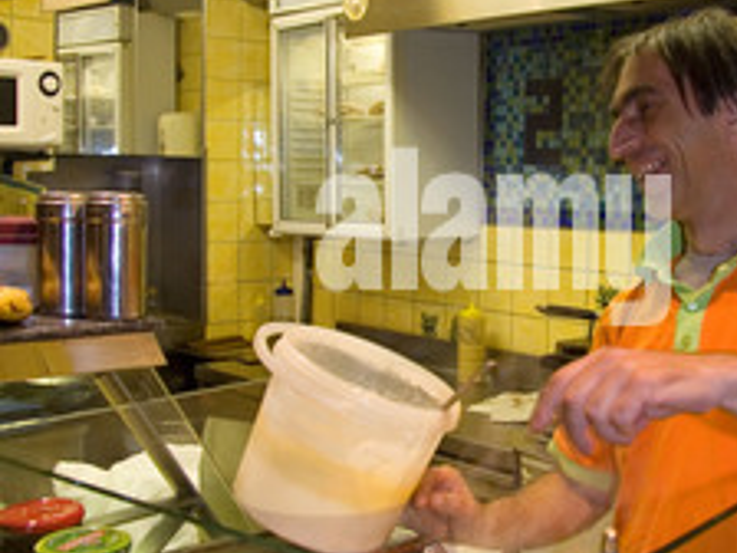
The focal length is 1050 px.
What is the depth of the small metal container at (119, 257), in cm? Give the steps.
Edge pixels: (117, 192), (114, 322)
True size ~ 22.5 cm
Size in the image = sqrt((117 - 114)**2 + (322 - 192)**2) = 130 px
Distance from the camera = focal length * true size / size in the image = 1050 * 22.5 / 130 = 181.7 cm
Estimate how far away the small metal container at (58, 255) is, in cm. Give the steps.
Edge pixels: (60, 191), (60, 319)
True size ~ 22.2 cm
Size in the image = 319 - 191 = 128 px
Distance from the camera = focal length * true size / size in the image = 1050 * 22.2 / 128 = 182.1 cm
